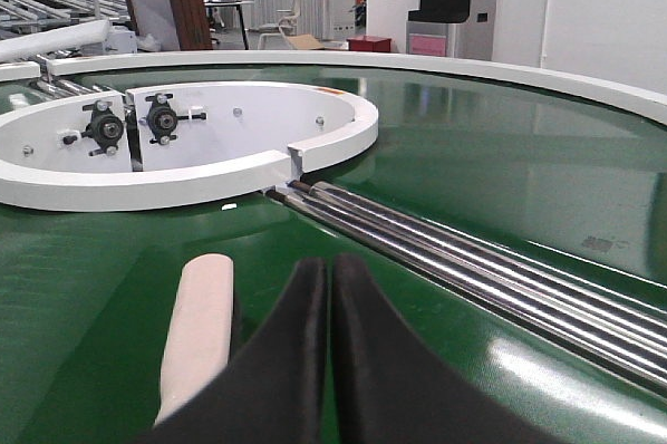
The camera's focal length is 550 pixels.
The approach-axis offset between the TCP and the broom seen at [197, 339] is 16 centimeters.
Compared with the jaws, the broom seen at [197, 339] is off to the left.
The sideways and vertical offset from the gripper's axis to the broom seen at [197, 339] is 7 centimeters to the left and 14 centimeters down.
